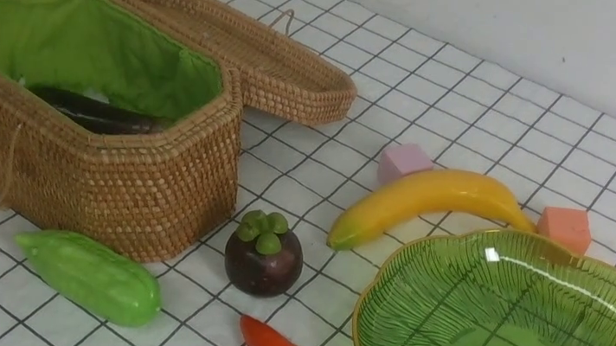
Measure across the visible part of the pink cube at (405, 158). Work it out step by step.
Physical size ~ 4.4 cm
Edge pixels: (378, 168), (424, 152)
Size in the image = sqrt((424 - 378)**2 + (168 - 152)**2) = 49 px
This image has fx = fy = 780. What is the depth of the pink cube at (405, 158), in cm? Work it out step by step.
Distance = focal length * physical size / size in the image = 780 * 4.4 / 49 = 70.0 cm
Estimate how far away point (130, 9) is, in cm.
68.8
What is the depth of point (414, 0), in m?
0.93
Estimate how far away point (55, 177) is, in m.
0.61
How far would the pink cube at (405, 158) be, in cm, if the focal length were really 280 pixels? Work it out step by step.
Distance = focal length * physical size / size in the image = 280 * 4.4 / 49 = 25.1 cm
